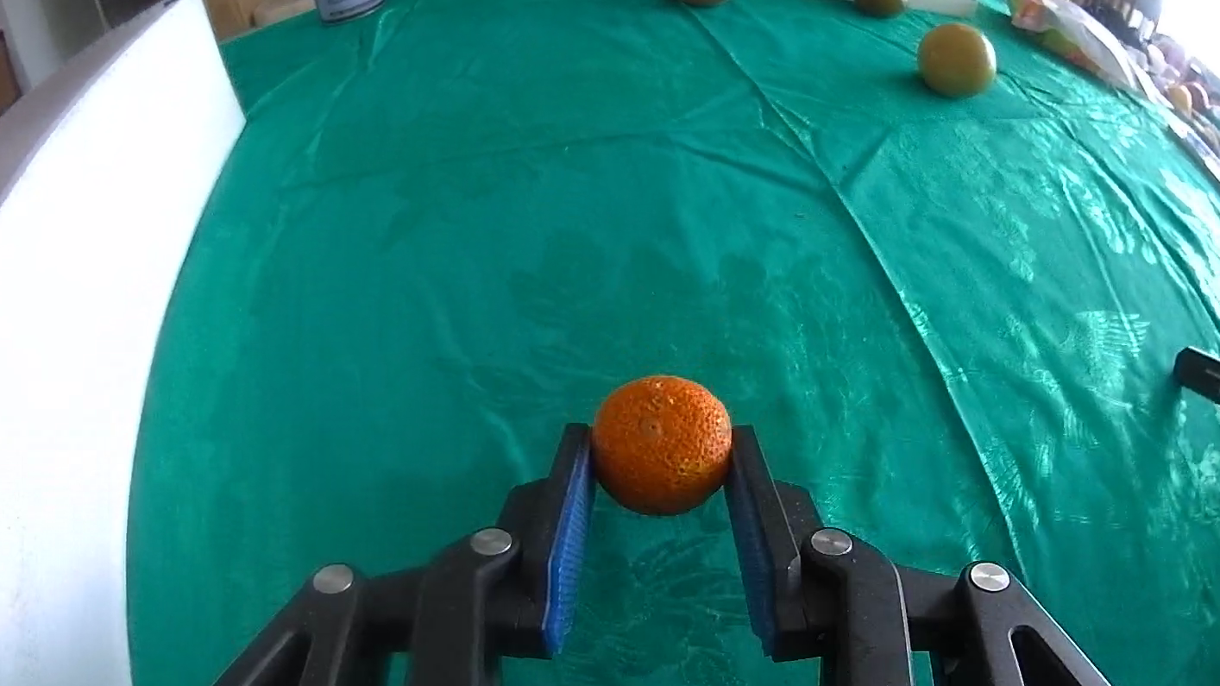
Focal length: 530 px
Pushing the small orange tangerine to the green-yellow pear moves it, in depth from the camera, farther
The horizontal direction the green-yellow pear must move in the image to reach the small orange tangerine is left.
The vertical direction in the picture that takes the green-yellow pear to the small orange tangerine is down.
